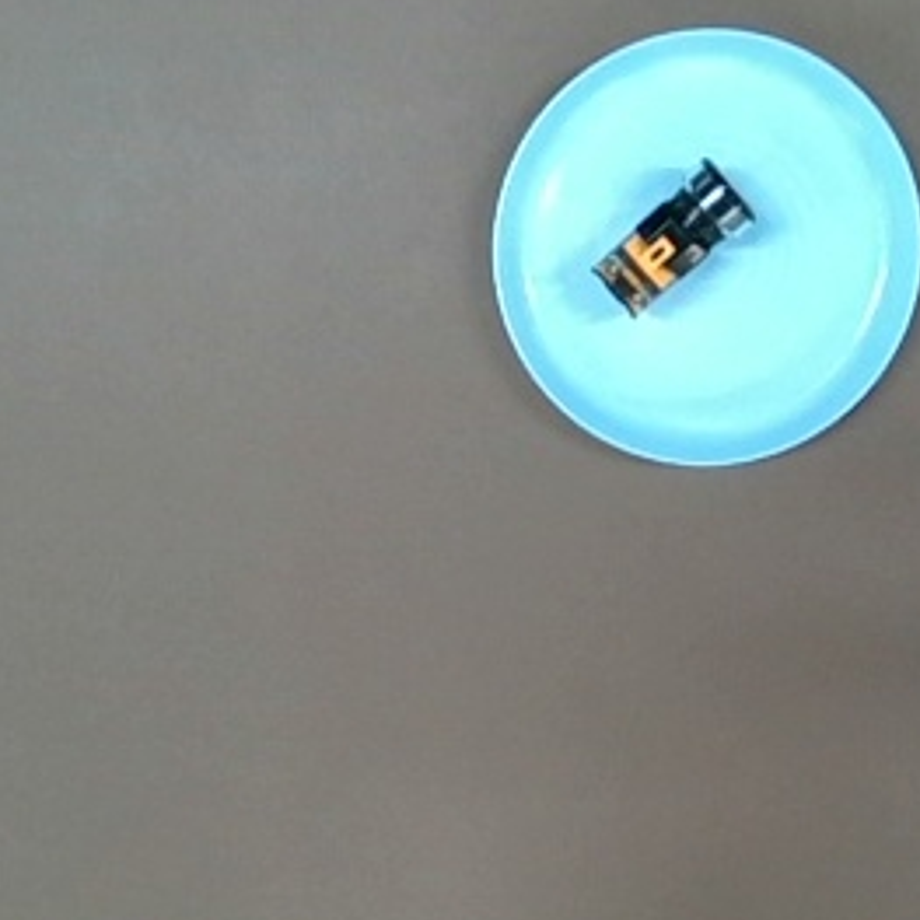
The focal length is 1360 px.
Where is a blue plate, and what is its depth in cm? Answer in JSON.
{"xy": [788, 323], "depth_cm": 59.8}
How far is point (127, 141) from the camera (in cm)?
59.9
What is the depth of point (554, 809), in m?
0.656
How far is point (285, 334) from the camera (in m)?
0.614
